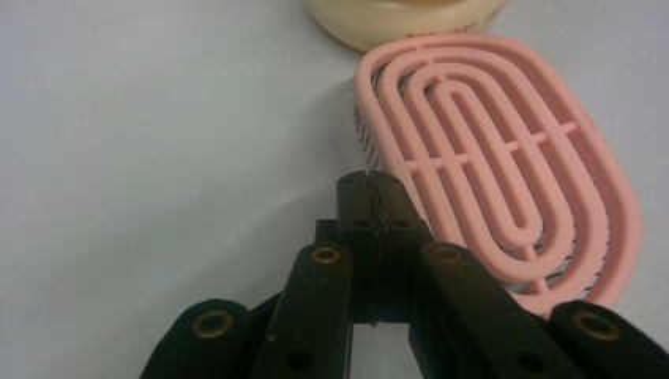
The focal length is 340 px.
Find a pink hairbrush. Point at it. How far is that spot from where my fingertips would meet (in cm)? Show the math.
Where the fingertips would meet: pixel (365, 209), depth ≈ 11.2 cm
Pink hairbrush: pixel (477, 128), depth ≈ 10.5 cm
Forward = object depth - fingertip depth = 10.5 - 11.2 = -0.7 cm
Right of the fingertips ≈ 3.4 cm
Down from the fingertips ≈ -2.5 cm
Distance = sqrt(forward^2 + right^2 + down^2) = sqrt((-0.7)^2 + 3.4^2 + (-2.5)^2) = 4.3 cm
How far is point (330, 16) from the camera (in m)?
0.142
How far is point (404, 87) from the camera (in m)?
0.124
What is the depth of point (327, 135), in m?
0.146
